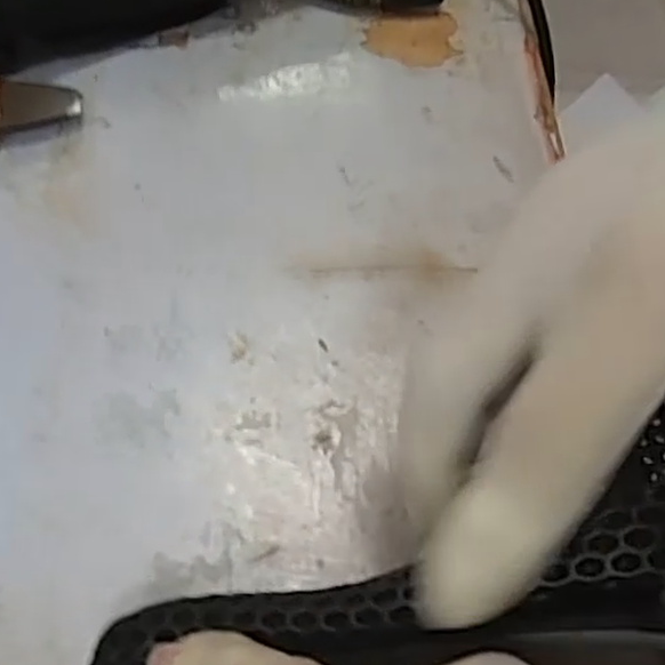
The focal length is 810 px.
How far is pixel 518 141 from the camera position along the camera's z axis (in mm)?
338

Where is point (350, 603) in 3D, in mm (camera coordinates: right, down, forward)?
(4, 68, 218)

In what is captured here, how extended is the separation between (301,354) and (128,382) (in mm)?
61

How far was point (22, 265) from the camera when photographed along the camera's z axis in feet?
0.967

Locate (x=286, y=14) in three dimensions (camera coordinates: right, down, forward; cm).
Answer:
(-2.1, -14.6, 35.8)

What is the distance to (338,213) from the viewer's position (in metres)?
0.318

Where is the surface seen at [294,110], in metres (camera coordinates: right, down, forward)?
(-0.016, -0.094, 0.334)

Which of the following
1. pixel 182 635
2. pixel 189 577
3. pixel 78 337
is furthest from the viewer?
pixel 78 337

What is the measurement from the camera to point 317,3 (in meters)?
0.363

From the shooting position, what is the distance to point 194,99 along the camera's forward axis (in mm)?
333

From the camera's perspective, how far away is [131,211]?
0.309 m

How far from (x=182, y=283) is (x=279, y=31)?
13.5 cm

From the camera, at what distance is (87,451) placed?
0.877ft

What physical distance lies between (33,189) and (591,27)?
28.71 inches

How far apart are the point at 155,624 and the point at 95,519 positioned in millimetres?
48

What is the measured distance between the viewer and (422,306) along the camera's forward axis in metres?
0.300

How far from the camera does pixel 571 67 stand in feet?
2.983

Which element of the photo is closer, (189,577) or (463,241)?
(189,577)

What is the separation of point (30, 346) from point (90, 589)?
0.085 meters

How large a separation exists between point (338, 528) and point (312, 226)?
0.114m

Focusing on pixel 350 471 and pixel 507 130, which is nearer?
pixel 350 471

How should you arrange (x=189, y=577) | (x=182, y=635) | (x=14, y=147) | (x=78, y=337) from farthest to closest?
(x=14, y=147) > (x=78, y=337) > (x=189, y=577) > (x=182, y=635)

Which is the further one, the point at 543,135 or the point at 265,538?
the point at 543,135
